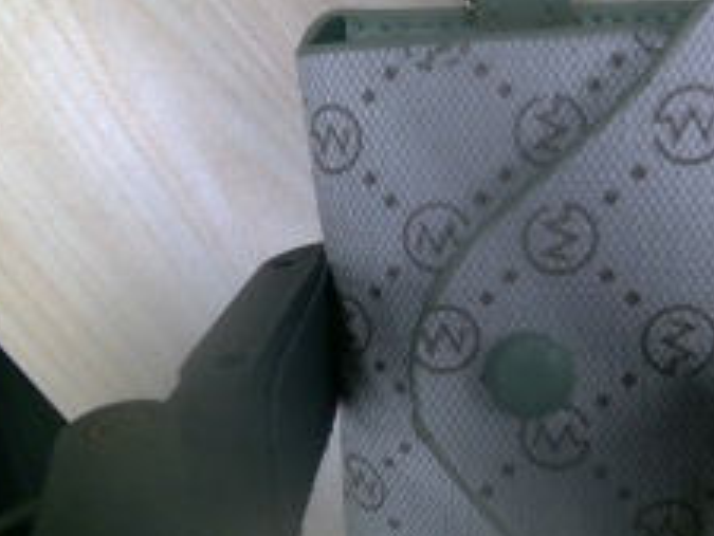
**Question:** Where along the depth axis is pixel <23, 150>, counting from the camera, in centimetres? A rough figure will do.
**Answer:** Somewhere near 15 cm.

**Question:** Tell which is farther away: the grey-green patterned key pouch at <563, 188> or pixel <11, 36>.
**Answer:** Pixel <11, 36>, it's more distant.

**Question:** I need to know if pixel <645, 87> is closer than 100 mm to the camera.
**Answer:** Yep

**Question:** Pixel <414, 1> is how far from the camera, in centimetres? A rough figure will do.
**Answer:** That's 12 cm.

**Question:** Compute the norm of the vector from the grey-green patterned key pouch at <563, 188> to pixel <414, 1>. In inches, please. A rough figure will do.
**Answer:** Close to 2 in.

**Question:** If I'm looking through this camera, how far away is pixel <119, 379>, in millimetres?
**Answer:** I'd say 160 mm.

